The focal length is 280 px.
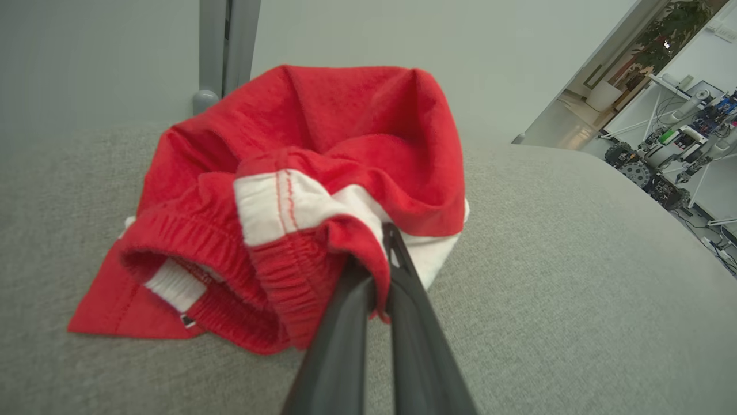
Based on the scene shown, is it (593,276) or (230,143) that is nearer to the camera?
(230,143)

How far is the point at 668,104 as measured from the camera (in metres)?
2.354

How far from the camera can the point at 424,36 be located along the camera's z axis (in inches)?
21.57

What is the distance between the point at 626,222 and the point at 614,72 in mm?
4146

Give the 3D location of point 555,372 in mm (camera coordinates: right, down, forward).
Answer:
(118, 105, 173)

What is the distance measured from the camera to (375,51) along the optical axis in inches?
20.73

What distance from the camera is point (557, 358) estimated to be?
0.593 ft

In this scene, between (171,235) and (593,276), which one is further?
(593,276)

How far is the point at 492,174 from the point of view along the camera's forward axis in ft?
1.097

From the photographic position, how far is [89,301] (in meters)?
0.115

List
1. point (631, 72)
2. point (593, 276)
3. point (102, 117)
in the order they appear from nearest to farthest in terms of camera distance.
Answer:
point (593, 276)
point (102, 117)
point (631, 72)

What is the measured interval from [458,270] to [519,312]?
5.2 centimetres

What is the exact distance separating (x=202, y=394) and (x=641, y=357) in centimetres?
30.6

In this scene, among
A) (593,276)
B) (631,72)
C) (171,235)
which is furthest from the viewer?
(631,72)

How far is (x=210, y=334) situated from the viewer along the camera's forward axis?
0.123 m

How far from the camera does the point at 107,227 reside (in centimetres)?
14.4

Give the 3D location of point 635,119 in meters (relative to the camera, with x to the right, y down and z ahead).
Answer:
(2.590, -0.847, 2.634)

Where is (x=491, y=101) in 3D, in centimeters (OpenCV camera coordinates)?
(34.7, -29.7, 79.2)

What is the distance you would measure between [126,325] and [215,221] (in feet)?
0.227

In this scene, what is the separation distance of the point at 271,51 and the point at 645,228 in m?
0.654

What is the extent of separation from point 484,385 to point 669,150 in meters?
2.608

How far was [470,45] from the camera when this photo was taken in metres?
0.611
